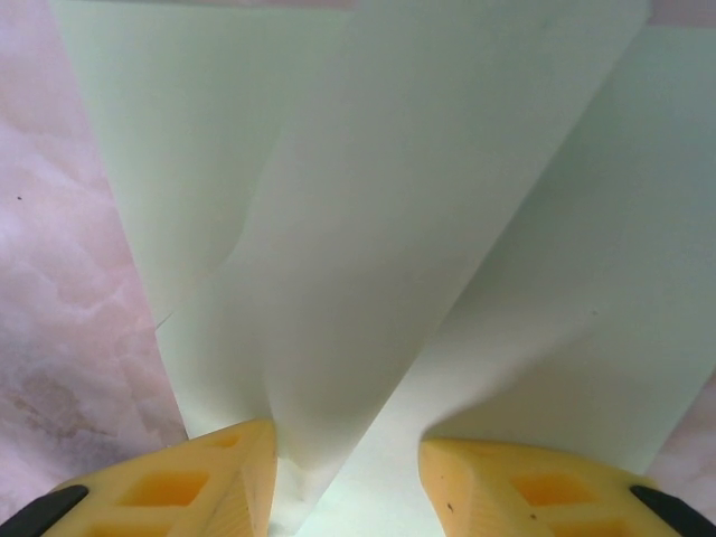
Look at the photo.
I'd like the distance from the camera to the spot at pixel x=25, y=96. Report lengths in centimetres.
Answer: 6.7
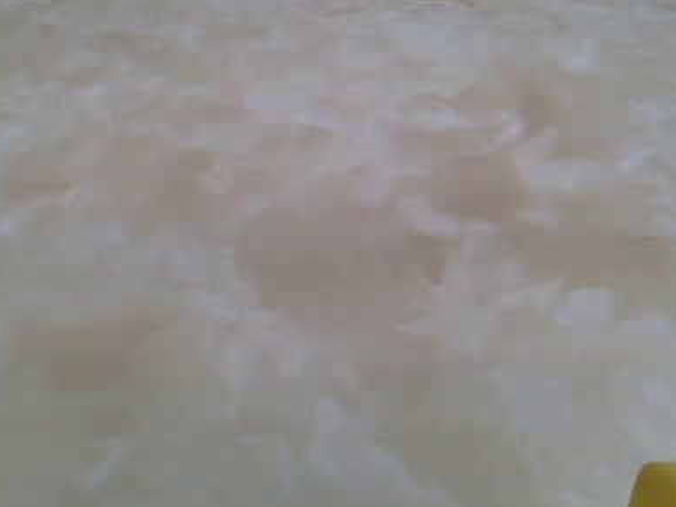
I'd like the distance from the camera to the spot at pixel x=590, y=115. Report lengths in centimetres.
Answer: 29.0
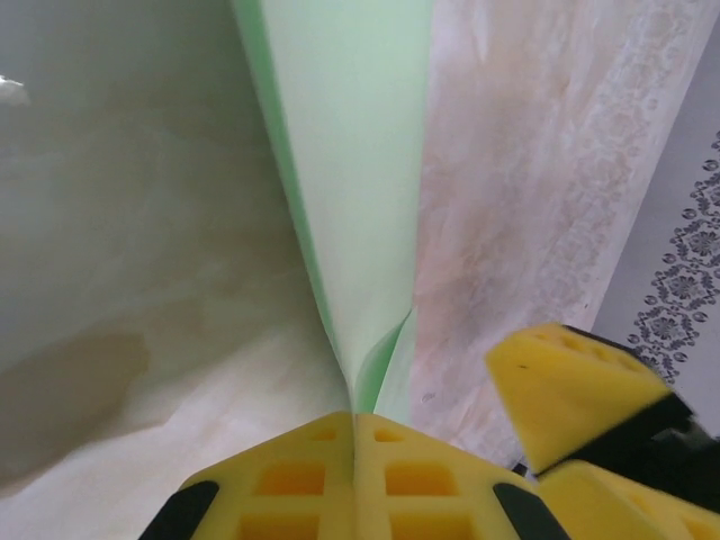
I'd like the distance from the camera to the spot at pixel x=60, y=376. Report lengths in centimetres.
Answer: 7.4
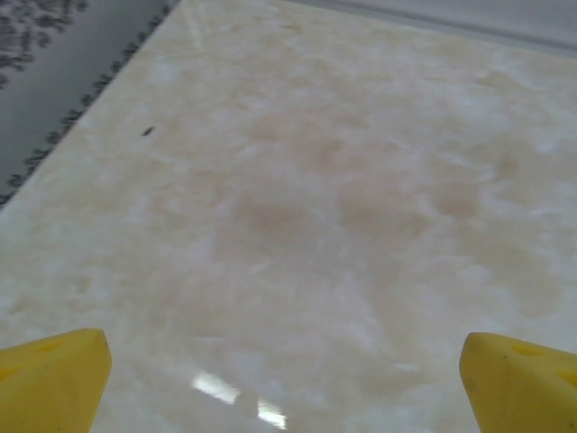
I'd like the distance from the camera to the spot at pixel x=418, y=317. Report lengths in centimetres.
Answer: 24.2
